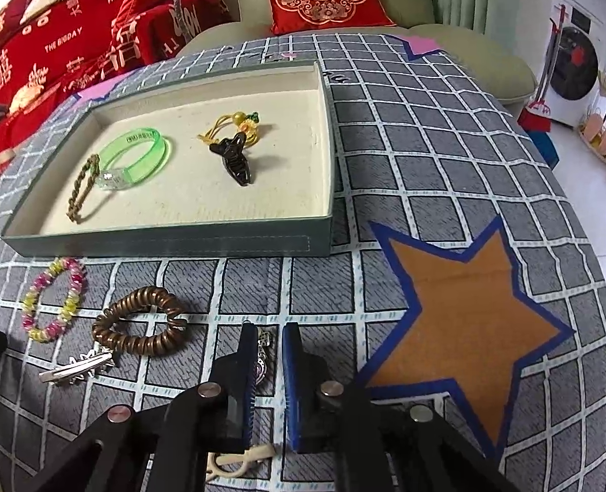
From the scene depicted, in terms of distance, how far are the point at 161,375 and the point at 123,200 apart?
149 mm

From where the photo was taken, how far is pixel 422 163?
0.211 meters

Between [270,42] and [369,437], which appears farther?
[270,42]

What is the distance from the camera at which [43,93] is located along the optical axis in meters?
0.947

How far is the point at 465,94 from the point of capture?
279 mm

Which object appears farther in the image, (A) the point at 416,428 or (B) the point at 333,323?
(B) the point at 333,323

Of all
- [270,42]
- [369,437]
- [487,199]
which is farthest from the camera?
[270,42]

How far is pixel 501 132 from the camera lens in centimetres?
23.3

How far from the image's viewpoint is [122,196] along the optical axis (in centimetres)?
21.0

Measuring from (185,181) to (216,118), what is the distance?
0.090 meters

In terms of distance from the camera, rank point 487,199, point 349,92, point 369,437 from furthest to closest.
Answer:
point 349,92, point 487,199, point 369,437

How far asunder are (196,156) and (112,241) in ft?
0.343

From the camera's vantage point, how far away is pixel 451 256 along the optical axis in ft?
0.540

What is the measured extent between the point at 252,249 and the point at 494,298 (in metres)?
0.148

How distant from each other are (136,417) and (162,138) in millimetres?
240

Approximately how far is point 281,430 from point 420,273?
0.112 m

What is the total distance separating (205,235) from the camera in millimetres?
151

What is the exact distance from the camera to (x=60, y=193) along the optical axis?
0.229 metres

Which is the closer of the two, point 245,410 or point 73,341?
point 245,410

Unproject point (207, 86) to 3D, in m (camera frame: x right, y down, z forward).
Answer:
(-0.099, -0.177, 0.274)

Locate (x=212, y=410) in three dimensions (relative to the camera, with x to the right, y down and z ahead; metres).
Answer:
(-0.023, 0.044, 0.067)

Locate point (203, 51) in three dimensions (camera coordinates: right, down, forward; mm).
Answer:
(-165, -354, 421)

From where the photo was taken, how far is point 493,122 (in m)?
0.243
